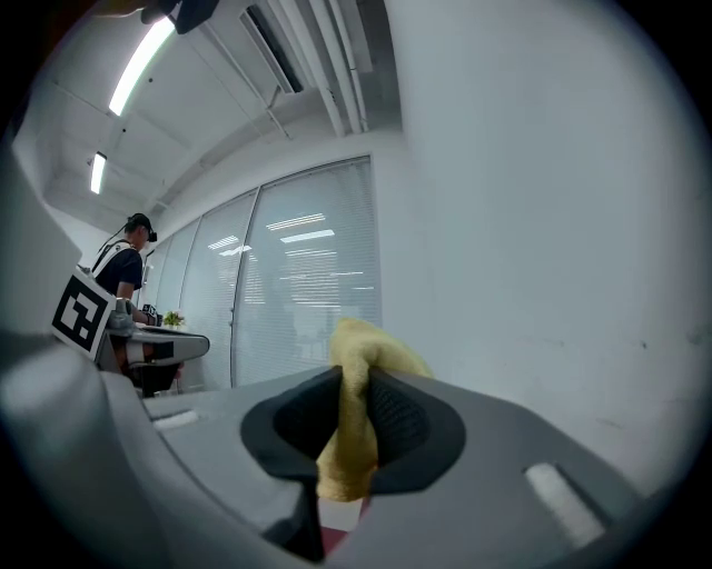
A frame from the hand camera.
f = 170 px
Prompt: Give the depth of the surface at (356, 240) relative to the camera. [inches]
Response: Roughly 38.3 in from the viewpoint.

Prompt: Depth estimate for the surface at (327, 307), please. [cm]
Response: Estimated at 91.9 cm.

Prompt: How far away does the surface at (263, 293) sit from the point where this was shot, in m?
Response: 1.048 m from the camera.

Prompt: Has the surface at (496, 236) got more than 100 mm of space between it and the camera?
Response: yes

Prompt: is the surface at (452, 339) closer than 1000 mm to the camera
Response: yes

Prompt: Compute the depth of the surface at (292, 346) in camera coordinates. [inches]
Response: Its depth is about 36.1 in.

